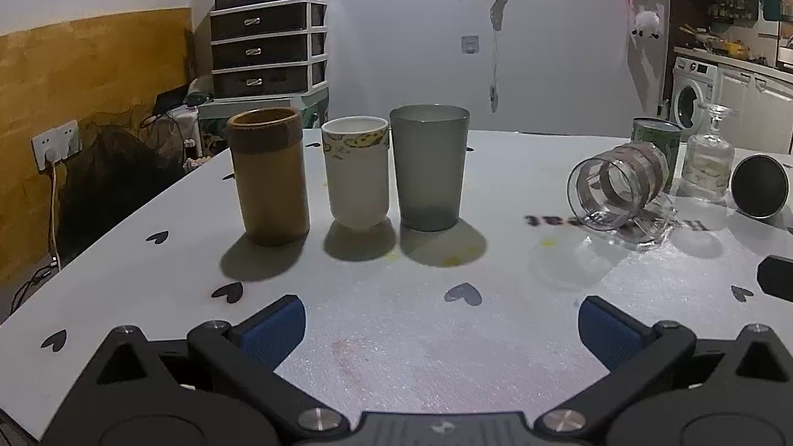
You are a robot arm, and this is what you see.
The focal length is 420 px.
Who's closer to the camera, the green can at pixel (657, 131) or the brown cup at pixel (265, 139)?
The brown cup is closer to the camera.
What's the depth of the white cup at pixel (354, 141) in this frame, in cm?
35.0 centimetres from the camera.
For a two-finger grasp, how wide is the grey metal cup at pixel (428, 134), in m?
About 0.063 metres across.
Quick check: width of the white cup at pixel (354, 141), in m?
0.058 metres, roughly.
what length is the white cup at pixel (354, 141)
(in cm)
I'd guess 11.1 centimetres.
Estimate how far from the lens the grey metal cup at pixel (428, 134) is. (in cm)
It's 35.1 centimetres away.
